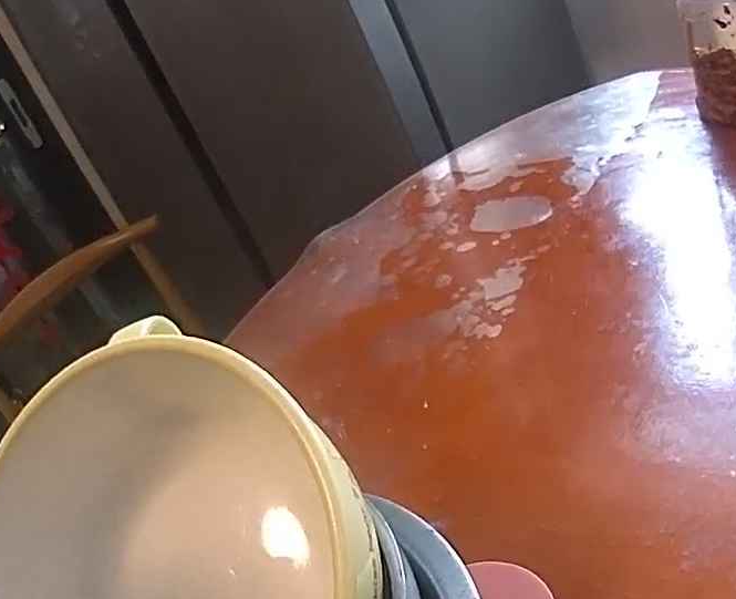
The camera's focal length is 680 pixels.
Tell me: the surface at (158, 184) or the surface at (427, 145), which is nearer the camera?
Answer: the surface at (427, 145)
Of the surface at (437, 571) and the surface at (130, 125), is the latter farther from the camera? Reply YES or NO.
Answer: YES
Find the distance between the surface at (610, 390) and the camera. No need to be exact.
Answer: 29 cm
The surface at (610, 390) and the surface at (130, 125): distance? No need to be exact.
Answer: 130 cm
